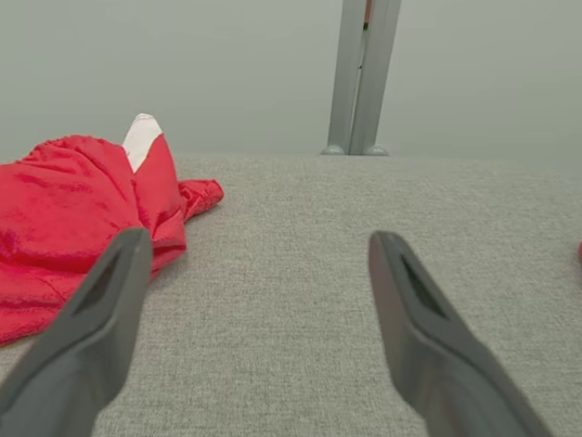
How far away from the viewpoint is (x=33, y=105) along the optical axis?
27.63 inches

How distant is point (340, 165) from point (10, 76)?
500mm

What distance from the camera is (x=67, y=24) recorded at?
0.657 meters

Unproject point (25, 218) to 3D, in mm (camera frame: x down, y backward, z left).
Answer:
(0, -272, 143)

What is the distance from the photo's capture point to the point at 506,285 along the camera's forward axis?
0.310 m

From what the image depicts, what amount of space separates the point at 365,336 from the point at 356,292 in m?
0.033

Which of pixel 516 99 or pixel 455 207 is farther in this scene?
pixel 516 99

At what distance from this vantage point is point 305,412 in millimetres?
227

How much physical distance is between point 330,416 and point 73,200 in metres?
0.174

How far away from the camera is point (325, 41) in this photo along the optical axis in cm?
71.8

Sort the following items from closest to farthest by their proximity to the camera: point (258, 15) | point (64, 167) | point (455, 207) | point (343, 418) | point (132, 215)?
point (343, 418) → point (132, 215) → point (64, 167) → point (455, 207) → point (258, 15)

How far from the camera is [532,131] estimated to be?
0.822 m

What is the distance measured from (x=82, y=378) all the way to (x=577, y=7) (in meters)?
0.834

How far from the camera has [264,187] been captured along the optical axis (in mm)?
398

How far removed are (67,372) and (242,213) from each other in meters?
0.288

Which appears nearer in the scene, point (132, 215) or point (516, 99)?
point (132, 215)

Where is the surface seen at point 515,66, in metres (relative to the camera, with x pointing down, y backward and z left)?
(-0.212, -0.765, -0.311)

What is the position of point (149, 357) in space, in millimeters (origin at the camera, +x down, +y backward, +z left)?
(66, -244, 67)

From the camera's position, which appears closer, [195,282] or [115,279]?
[115,279]

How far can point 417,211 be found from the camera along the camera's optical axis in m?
0.374

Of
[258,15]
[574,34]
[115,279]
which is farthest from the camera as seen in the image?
[574,34]

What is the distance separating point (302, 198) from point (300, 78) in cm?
40.0

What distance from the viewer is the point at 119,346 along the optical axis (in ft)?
0.264
